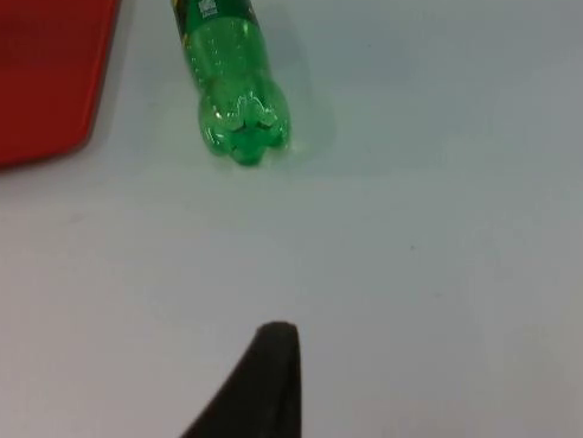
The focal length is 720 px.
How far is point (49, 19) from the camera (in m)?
0.606
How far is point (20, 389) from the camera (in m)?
0.403
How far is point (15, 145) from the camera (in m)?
0.517
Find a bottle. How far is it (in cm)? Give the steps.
Location: (244, 120)
Endpoints: (186, 57), (262, 38)
Size in pixels = √((262 − 186)² + (57 − 38)²) = 78 px
Actual size ≈ 5.6 cm
Distance = focal length × actual size / size in pixels = 720 × 5.6 / 78 = 51.7 cm
